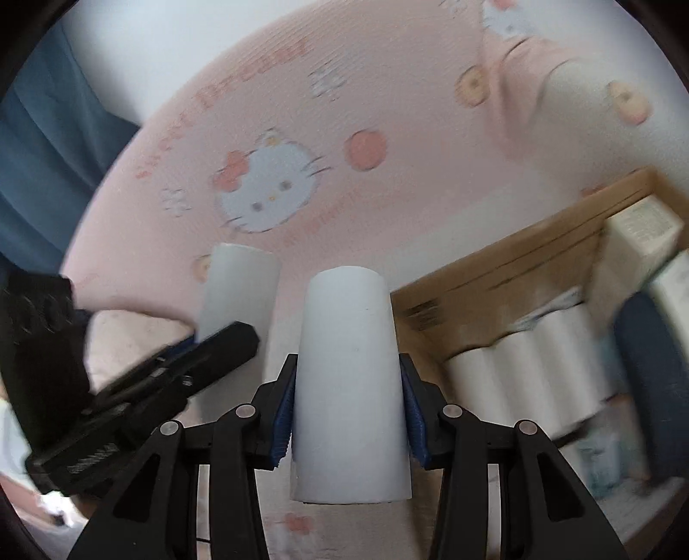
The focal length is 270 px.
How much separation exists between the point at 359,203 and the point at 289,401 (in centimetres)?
38.3

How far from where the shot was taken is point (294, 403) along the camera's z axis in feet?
0.32

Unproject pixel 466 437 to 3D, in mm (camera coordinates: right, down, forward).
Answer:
(36, 43, 64)

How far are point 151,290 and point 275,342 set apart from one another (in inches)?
12.71

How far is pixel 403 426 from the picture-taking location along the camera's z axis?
0.09 meters

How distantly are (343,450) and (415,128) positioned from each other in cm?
42.0

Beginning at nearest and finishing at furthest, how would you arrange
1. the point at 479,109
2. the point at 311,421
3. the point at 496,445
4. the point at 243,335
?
1. the point at 496,445
2. the point at 311,421
3. the point at 243,335
4. the point at 479,109

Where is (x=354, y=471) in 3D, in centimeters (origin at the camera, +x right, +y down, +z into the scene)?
(0.3, 6.0, 7.3)

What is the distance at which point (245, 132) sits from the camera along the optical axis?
32.6cm

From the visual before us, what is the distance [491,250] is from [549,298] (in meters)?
0.10

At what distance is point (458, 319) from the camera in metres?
0.18

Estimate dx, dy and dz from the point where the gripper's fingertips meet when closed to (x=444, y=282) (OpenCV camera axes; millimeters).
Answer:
(61, -41, 27)

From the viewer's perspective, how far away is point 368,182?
15.89 inches

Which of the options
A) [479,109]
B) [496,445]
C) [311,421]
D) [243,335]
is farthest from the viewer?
[479,109]

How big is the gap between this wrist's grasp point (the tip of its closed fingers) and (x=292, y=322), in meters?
0.39

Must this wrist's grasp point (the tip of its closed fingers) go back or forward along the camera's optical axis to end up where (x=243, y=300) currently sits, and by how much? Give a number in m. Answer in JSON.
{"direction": "forward", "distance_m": 0.034}

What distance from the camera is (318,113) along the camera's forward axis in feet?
1.06

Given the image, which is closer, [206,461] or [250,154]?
[206,461]

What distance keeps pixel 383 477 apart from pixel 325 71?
0.43 metres

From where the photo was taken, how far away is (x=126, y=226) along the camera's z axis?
37.8 centimetres

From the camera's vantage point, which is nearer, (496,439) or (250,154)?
(496,439)

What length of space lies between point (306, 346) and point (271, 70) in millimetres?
379

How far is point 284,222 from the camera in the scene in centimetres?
43.5

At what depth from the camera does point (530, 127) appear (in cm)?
24.6

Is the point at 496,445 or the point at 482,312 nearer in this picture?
the point at 496,445

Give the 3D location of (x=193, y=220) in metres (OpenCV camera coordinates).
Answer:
(-0.267, -0.124, 0.405)

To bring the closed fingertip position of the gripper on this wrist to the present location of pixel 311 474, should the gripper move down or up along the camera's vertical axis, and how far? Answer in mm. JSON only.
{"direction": "down", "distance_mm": 27}
